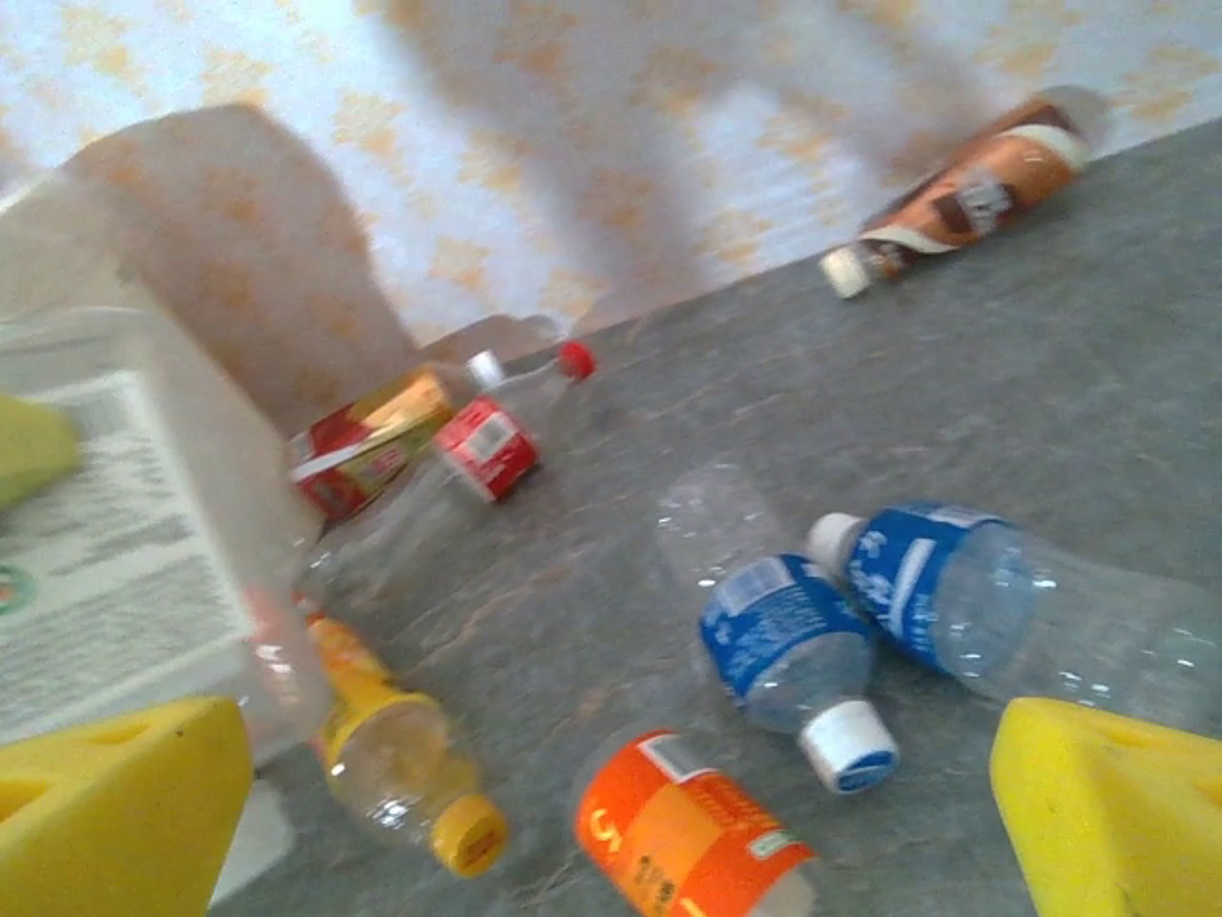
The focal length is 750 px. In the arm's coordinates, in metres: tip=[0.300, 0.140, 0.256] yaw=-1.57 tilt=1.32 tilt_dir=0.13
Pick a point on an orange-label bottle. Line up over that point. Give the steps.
Orange-label bottle: pixel (690, 849)
Where the gripper would land: below the picture
Gap right in the picture: about -0.062 m
Gap up in the picture: about 0.054 m
Picture right, in the arm's axes = (cos(yaw), sin(yaw)) = (cos(-1.57), sin(-1.57)) = (0.001, -1.000)
Picture up, in the arm's axes = (-sin(yaw), cos(yaw)) = (1.000, 0.001)
Move = gap right * picture right + gap up * picture up = -0.062 * (0.001, -1.000) + 0.054 * (1.000, 0.001) = (0.054, 0.062) m
Target = tip + move = (0.300, 0.140) + (0.054, 0.062) = (0.354, 0.202) m
Distance to move = sqrt(0.054^2 + 0.062^2) = 0.082 m
Lined up to begin with (within 0.02 m)? 0.082 >= 0.02, so no
